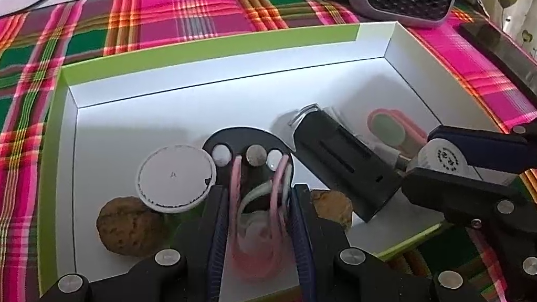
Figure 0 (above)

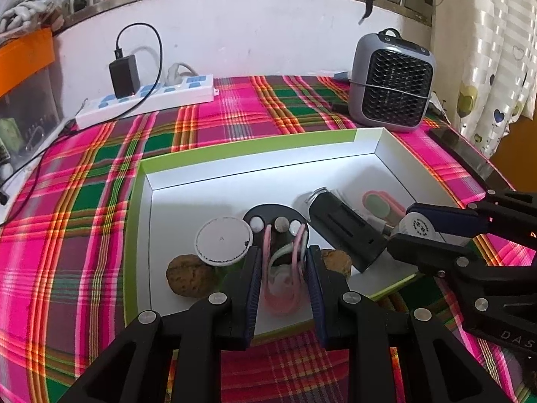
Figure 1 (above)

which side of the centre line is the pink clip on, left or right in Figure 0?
right
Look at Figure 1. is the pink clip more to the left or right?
right
